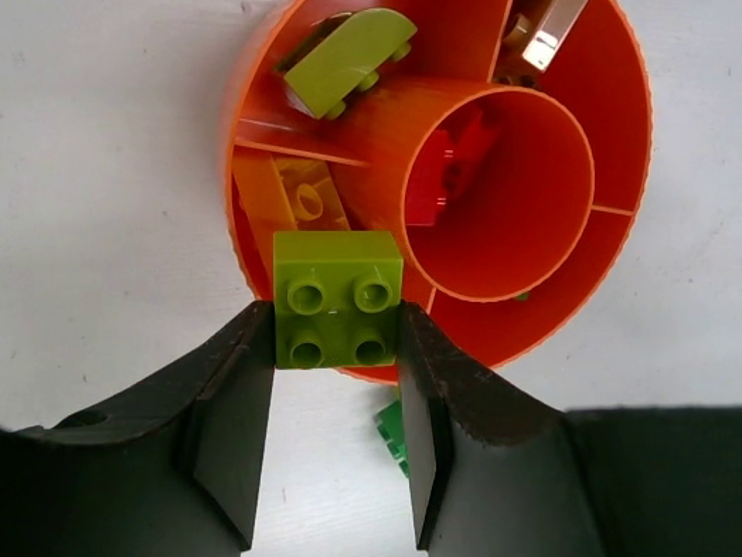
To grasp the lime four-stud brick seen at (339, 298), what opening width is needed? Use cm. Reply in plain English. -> The estimated width of the lime four-stud brick seen at (339, 298) is 3.1 centimetres.
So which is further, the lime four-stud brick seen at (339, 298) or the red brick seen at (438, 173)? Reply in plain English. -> For the lime four-stud brick seen at (339, 298) versus the red brick seen at (438, 173), the deeper object is the red brick.
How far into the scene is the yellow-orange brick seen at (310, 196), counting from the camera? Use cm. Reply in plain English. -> The depth of the yellow-orange brick seen at (310, 196) is 19.2 centimetres.
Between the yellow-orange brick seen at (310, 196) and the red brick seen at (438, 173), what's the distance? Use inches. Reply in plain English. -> A string stretched from the yellow-orange brick seen at (310, 196) to the red brick seen at (438, 173) would measure 1.8 inches.
